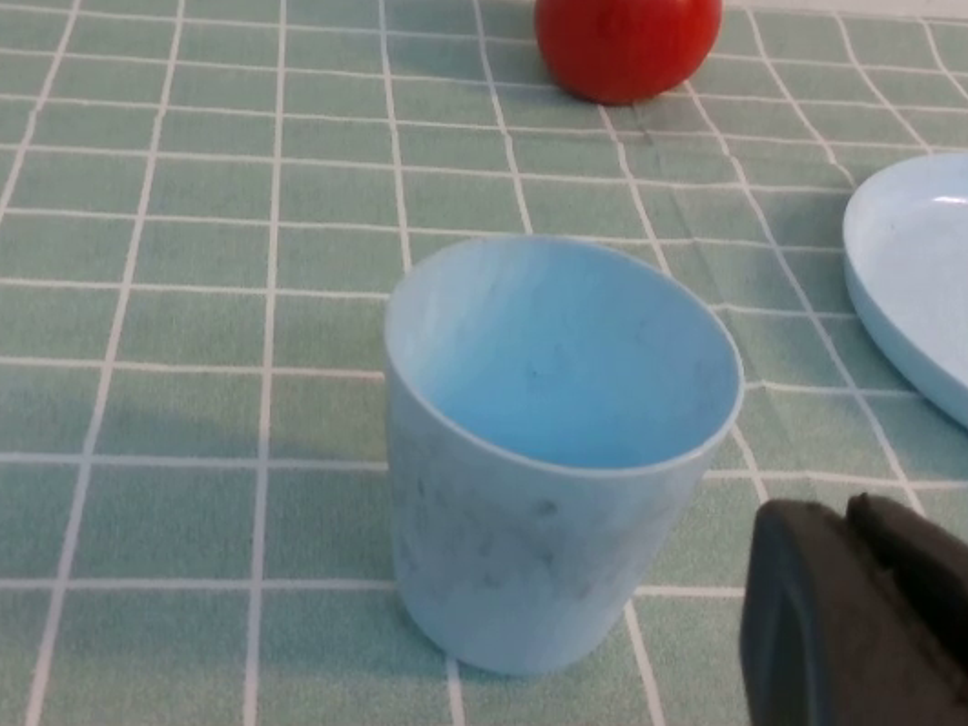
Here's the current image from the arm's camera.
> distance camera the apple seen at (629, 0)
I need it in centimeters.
45.6 centimeters
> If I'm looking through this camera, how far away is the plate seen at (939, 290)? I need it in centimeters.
40.0 centimeters
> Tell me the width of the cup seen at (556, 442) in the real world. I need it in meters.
0.067 meters
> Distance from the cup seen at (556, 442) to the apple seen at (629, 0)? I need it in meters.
0.239 meters
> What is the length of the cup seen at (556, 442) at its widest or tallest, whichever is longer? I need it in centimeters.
10.1 centimeters
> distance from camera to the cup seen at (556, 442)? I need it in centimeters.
28.5 centimeters
